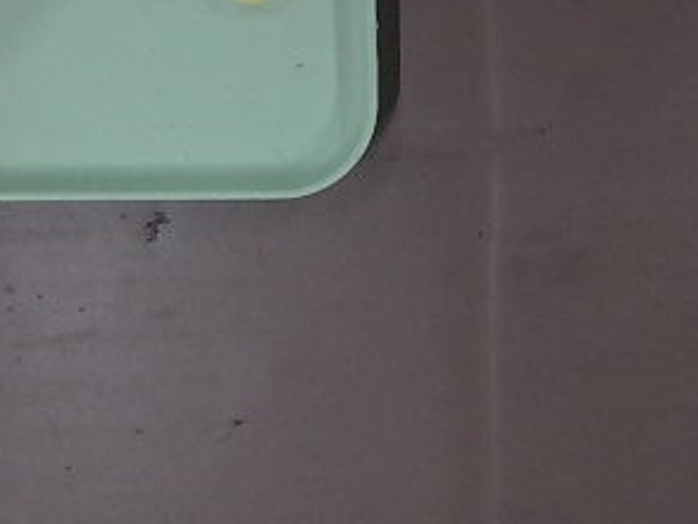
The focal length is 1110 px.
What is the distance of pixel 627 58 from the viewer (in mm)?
374

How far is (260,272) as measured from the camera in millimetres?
409

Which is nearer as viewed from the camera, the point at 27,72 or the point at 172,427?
the point at 27,72

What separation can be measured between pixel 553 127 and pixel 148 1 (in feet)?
0.472

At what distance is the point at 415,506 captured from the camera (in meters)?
0.439

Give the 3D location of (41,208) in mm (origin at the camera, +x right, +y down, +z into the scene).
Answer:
(-107, -19, 406)

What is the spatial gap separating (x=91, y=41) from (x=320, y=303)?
0.120m

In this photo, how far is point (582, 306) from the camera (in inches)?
16.01

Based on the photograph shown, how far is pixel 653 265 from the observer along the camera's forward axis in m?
0.399

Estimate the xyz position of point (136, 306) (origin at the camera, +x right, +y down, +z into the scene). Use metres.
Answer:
(-0.076, 0.016, 0.416)

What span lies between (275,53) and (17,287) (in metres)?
0.127

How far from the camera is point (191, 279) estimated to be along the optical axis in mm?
411

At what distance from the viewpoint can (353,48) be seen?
37.7cm

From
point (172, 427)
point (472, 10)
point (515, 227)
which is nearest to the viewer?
point (472, 10)

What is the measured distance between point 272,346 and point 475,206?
92mm

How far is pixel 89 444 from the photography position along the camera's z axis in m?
0.436

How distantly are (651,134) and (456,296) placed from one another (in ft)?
0.304

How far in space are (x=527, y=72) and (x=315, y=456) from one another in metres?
0.167

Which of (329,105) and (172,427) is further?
(172,427)

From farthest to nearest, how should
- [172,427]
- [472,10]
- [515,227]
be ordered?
[172,427], [515,227], [472,10]

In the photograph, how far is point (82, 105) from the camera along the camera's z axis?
391 millimetres

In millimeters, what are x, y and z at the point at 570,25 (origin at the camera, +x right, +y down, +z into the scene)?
(76, -82, 371)
